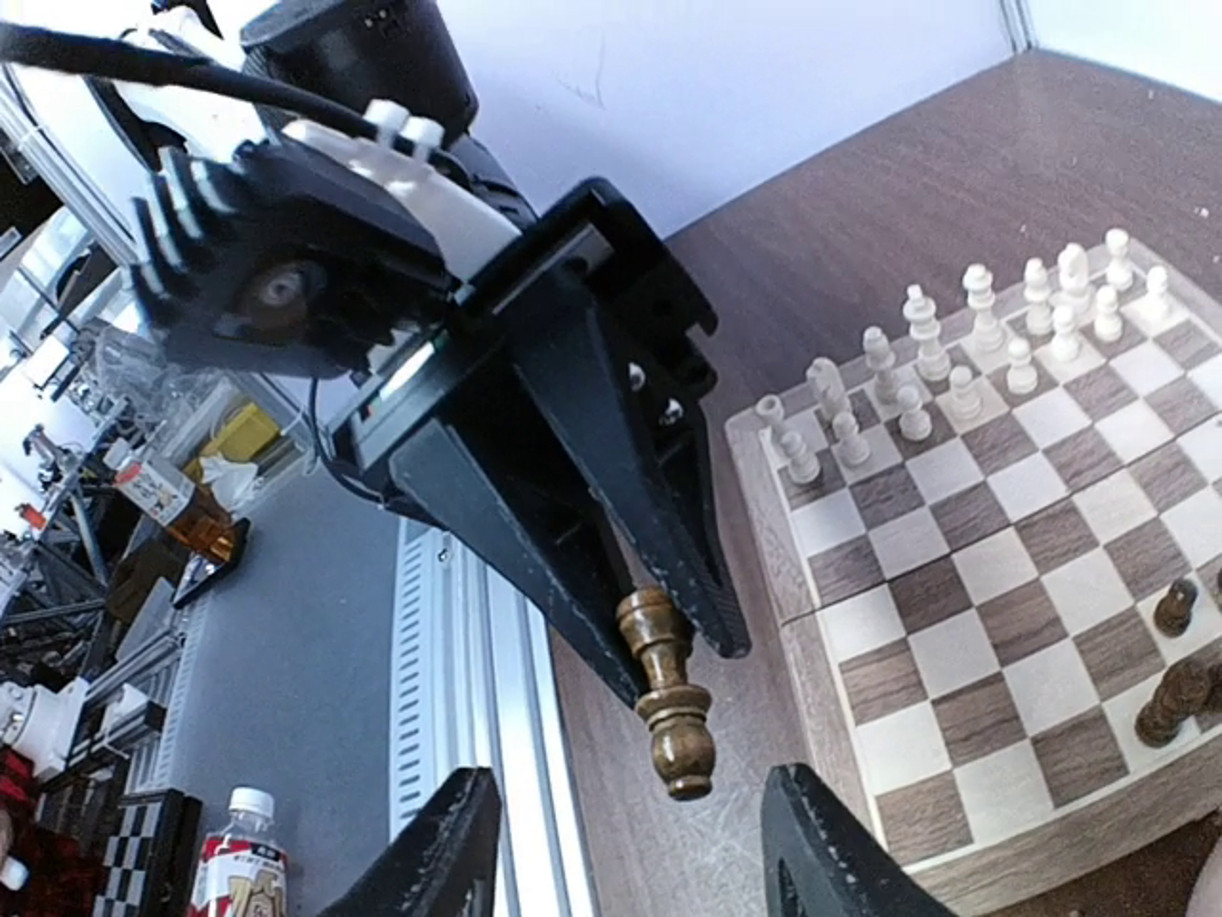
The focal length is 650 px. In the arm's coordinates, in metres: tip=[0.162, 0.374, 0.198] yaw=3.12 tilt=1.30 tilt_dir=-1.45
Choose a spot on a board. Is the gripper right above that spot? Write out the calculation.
Board: at (986, 564)
Where the gripper would land: (674, 822)
Error right in the image ≈ 0.088 m
Error up in the image ≈ 0.116 m
Image right, in the arm's axes = (cos(yaw), sin(yaw)) = (cos(3.12), sin(3.12)) = (-1.000, 0.022)
Image up, in the arm's axes = (-sin(yaw), cos(yaw)) = (-0.022, -1.000)
Move = error right * image right + error up * image up = 0.088 * (-1.000, 0.022) + 0.116 * (-0.022, -1.000) = (-0.091, -0.114) m
Target = tip + move = (0.162, 0.374) + (-0.091, -0.114) = (0.071, 0.260) m
Length of the move = sqrt((-0.091)^2 + (-0.114)^2) = 0.146 m
Lined up (within 0.02 m)? 0.146 >= 0.02, so no
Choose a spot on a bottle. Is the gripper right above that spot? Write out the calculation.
Bottle: at (239, 879)
Where the gripper would land: (674, 822)
Error right in the image ≈ -0.342 m
Error up in the image ≈ 0.015 m, ignoring height (the point only appears below the landing spot because of the viewpoint)
Image right, in the arm's axes = (cos(yaw), sin(yaw)) = (cos(3.12), sin(3.12)) = (-1.000, 0.022)
Image up, in the arm's axes = (-sin(yaw), cos(yaw)) = (-0.022, -1.000)
Move = error right * image right + error up * image up = -0.342 * (-1.000, 0.022) + 0.015 * (-0.022, -1.000) = (0.342, -0.023) m
Target = tip + move = (0.162, 0.374) + (0.342, -0.023) = (0.504, 0.351) m
Length of the move = sqrt(0.342^2 + (-0.023)^2) = 0.343 m
Lined up (within 0.02 m)? 0.343 >= 0.02, so no
